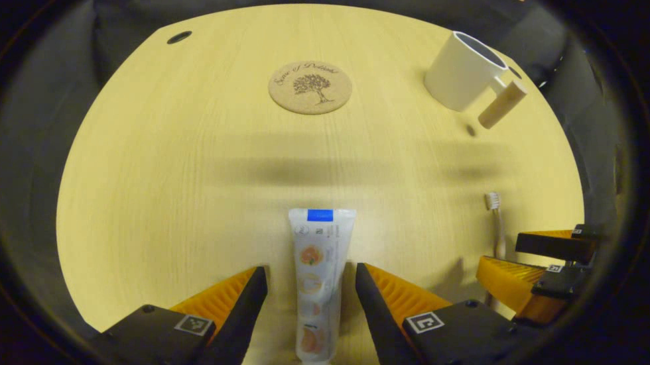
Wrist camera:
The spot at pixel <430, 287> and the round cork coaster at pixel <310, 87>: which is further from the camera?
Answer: The round cork coaster at pixel <310, 87>
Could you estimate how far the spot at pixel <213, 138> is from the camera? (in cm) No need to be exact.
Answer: 18 cm
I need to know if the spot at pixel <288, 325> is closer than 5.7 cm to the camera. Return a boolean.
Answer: False
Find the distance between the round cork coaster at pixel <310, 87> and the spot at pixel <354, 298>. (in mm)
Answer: 234 mm
